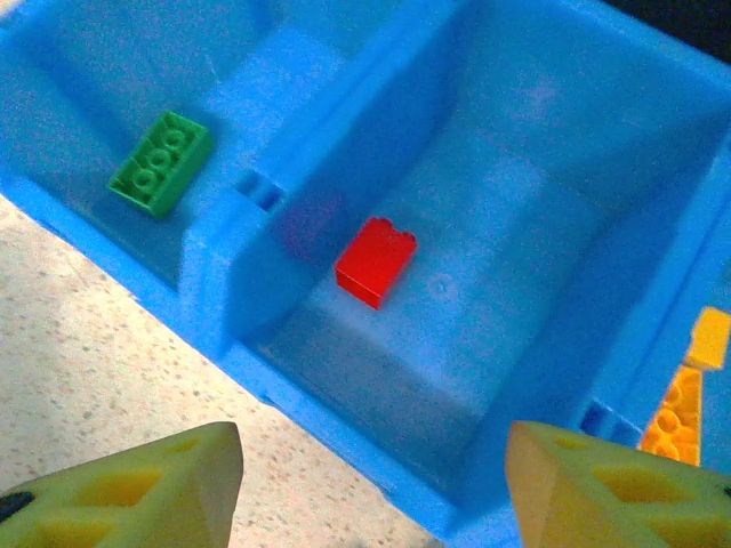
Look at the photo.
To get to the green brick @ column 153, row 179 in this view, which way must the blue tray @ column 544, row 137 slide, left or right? left
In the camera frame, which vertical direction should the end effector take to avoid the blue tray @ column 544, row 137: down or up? down
